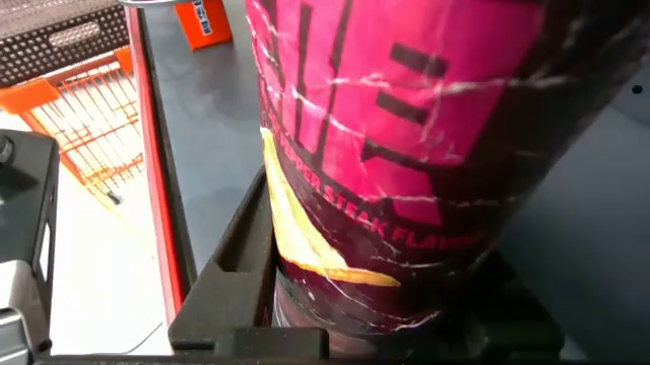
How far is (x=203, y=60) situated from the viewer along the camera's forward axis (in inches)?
11.93

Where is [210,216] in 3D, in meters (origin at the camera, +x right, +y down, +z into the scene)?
(-0.067, 0.021, 0.197)

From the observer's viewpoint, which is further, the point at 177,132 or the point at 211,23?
the point at 211,23

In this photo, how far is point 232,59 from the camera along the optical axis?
0.987 feet

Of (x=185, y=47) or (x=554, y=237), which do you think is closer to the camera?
(x=554, y=237)

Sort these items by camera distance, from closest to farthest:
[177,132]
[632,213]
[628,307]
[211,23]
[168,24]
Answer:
[628,307] → [632,213] → [177,132] → [211,23] → [168,24]

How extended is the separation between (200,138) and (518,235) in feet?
0.70

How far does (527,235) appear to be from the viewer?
0.18 meters

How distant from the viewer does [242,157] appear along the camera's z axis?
8.92 inches

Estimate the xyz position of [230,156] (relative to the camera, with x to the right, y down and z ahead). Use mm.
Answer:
(-64, -17, 227)

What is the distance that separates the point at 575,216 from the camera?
7.50 inches

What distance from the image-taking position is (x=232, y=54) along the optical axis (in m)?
0.31

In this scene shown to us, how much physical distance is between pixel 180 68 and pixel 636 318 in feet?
1.15

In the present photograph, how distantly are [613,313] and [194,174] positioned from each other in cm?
23.9

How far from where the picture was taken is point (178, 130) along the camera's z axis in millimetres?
245

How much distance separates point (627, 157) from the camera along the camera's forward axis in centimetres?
21.5

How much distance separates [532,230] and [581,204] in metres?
0.04

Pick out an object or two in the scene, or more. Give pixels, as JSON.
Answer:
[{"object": "orange cart", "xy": [90, 112]}]
